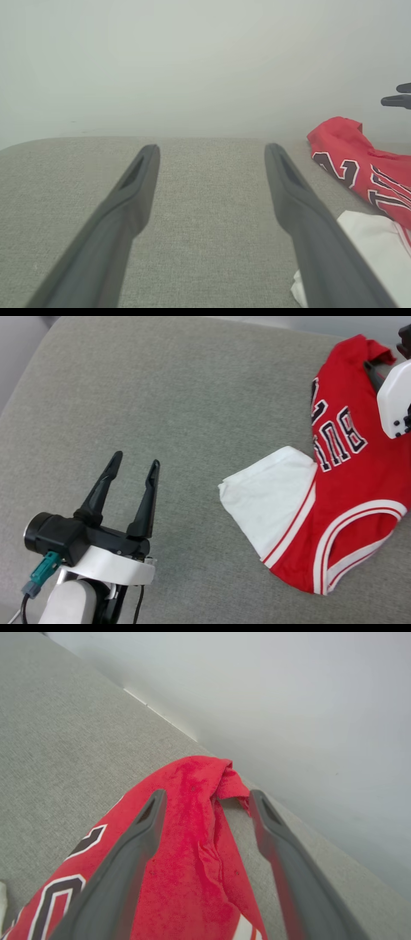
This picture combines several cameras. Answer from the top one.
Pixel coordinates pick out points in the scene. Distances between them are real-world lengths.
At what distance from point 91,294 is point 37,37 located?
670mm

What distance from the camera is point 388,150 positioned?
0.428 m

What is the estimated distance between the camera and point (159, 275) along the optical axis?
0.239 metres

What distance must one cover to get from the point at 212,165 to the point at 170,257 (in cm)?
16.0

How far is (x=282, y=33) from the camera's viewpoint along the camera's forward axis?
540 mm

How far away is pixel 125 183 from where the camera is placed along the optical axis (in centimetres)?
8.6

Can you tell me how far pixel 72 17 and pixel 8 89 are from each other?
0.818 feet

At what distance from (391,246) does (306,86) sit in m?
0.427

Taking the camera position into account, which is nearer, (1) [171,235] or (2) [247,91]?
(1) [171,235]

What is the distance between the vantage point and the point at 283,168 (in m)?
0.089

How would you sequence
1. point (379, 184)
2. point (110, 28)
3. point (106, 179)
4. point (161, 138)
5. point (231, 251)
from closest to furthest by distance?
point (231, 251) → point (379, 184) → point (106, 179) → point (161, 138) → point (110, 28)

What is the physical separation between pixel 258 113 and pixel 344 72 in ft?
0.707

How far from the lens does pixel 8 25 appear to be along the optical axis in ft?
1.818

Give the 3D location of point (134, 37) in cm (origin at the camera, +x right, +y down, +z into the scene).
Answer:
(-15.1, -24.9, 55.6)

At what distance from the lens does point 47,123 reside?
2.225 ft

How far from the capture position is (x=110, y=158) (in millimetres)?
403

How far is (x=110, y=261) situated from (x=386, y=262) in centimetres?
26.9

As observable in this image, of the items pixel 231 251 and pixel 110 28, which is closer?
pixel 231 251

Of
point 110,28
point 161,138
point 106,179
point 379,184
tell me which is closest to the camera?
point 379,184

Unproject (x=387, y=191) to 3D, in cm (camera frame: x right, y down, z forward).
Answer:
(20.8, 4.3, 29.2)

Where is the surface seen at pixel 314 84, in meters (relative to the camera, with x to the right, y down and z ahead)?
(0.254, -0.163, 0.594)

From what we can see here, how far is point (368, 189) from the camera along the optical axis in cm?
30.5

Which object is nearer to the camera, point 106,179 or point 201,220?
point 201,220
